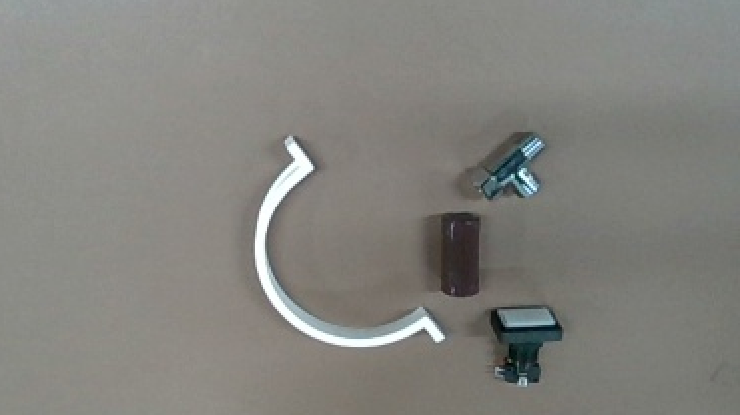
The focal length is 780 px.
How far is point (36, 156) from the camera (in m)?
0.59
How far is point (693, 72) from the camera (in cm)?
58.5
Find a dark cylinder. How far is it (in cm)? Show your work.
Pixel: (459, 226)
Opposite edges: (460, 214), (460, 296)
Size in the image = 296 − 214 = 82 px
Real size ≈ 6.4 cm
Depth = focal length × real size ÷ size in the image = 780 × 6.4 ÷ 82 = 60.9 cm
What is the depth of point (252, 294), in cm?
62.2
